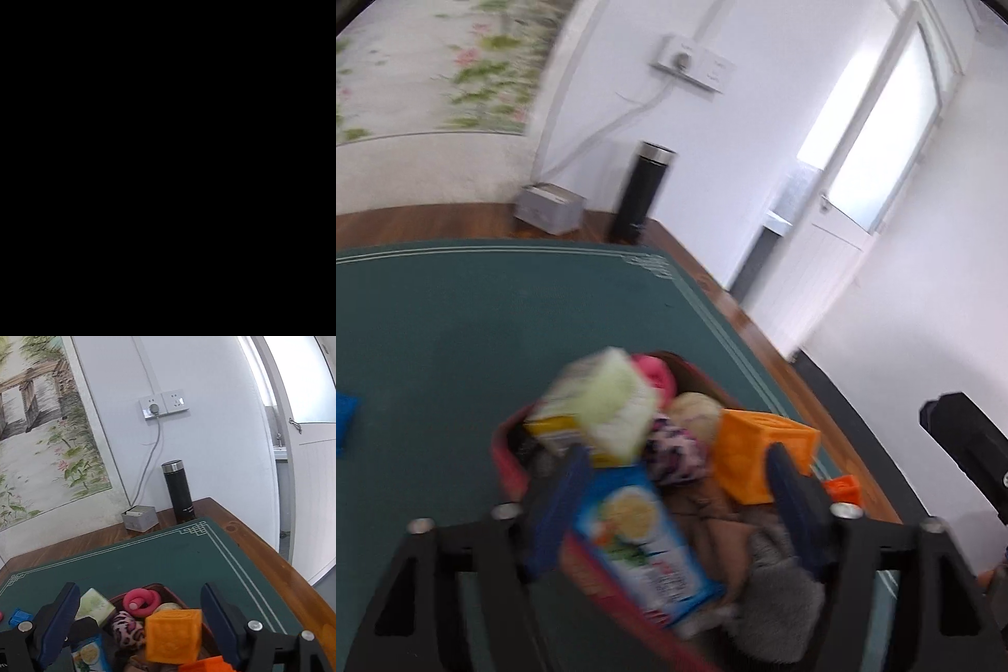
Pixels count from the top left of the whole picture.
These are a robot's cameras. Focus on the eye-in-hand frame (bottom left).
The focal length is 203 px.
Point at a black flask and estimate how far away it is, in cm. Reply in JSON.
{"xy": [178, 492], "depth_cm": 62.3}
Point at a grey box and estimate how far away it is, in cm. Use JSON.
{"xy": [141, 518], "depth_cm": 65.1}
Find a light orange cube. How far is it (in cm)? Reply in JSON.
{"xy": [173, 636], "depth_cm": 18.7}
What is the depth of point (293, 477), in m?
0.63
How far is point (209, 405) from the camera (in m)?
0.63
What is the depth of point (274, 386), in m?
0.49
